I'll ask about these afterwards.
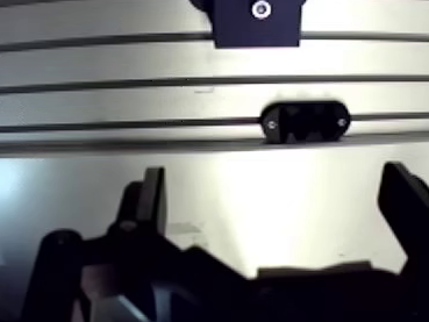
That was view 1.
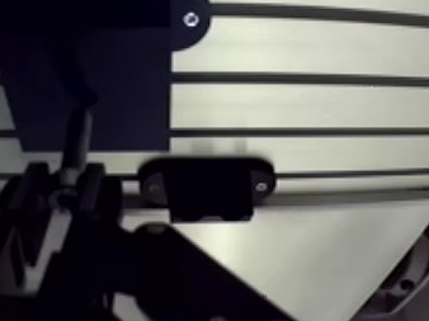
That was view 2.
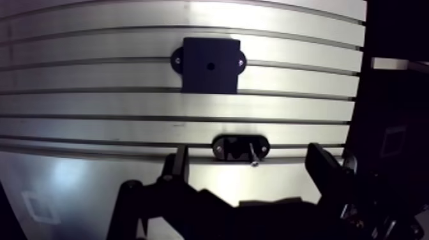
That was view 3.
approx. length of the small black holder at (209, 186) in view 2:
4.0 in
